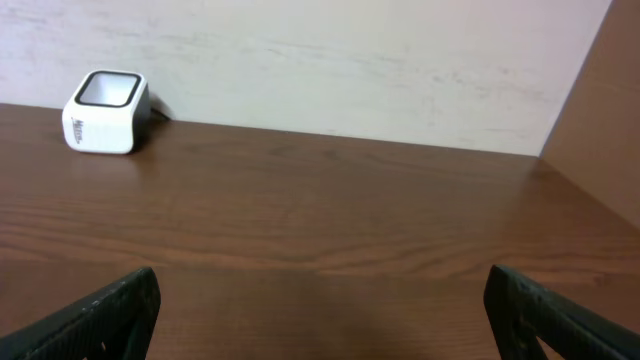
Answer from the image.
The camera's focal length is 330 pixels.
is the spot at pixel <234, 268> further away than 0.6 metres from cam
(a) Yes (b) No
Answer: (b)
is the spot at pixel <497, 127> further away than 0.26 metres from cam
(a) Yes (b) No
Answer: (a)
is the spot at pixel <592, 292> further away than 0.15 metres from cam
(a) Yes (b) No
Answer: (a)
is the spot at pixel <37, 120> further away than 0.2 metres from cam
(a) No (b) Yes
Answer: (b)
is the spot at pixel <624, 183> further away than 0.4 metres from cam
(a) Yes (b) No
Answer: (a)
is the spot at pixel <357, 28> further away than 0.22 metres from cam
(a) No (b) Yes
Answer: (b)
